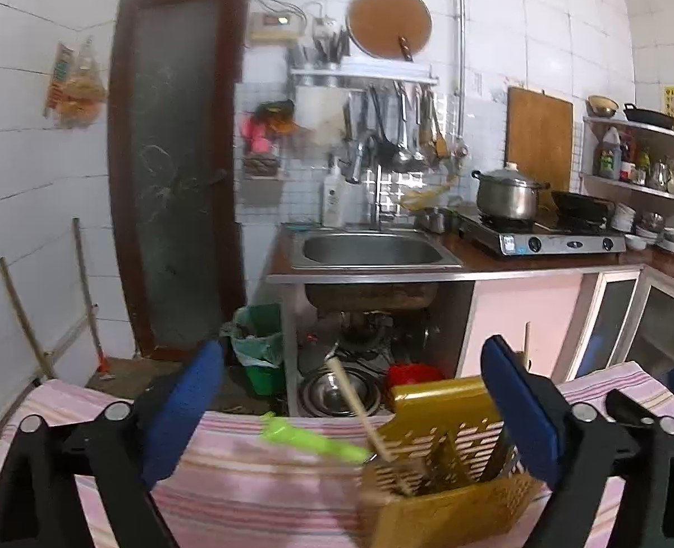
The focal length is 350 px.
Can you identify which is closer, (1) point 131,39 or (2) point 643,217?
(1) point 131,39

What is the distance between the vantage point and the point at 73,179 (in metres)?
1.276

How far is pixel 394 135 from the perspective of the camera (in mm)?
1280

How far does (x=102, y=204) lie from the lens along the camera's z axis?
53.06 inches

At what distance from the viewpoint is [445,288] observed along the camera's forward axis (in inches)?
46.58

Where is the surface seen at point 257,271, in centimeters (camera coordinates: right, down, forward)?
(-35.5, -0.9, 152.2)

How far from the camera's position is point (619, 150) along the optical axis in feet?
4.136

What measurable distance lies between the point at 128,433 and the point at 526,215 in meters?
1.287

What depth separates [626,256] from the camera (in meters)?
1.143

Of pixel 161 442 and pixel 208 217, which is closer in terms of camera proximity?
pixel 161 442

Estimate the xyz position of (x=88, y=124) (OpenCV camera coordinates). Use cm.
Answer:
(-117.1, -66.1, 119.6)

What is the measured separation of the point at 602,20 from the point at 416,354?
2.212 m

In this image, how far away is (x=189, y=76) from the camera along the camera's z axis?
120.2 centimetres

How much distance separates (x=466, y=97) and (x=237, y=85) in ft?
3.241

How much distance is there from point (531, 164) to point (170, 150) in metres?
1.673

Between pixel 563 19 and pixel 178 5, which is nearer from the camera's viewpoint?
pixel 178 5

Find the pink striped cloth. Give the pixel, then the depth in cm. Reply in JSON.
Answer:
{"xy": [266, 519], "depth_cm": 28.1}

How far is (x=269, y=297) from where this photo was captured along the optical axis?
1.569 meters
